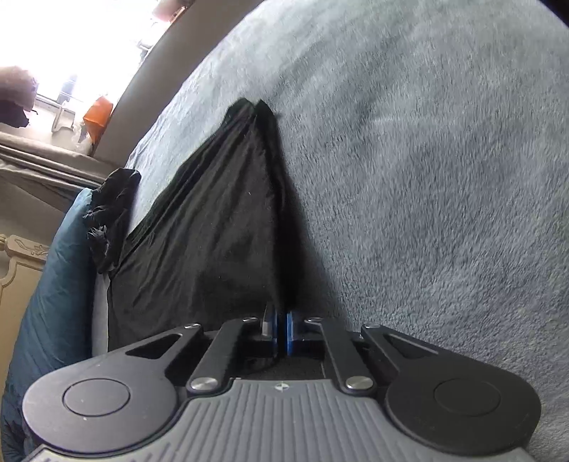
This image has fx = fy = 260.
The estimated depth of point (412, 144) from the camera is 140mm.
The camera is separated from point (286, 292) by 171mm.
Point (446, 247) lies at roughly 115mm from the camera.
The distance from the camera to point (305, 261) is 173mm.
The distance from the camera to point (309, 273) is 168mm.
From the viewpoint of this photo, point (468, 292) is 102mm away.
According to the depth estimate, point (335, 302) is 151mm from the camera.
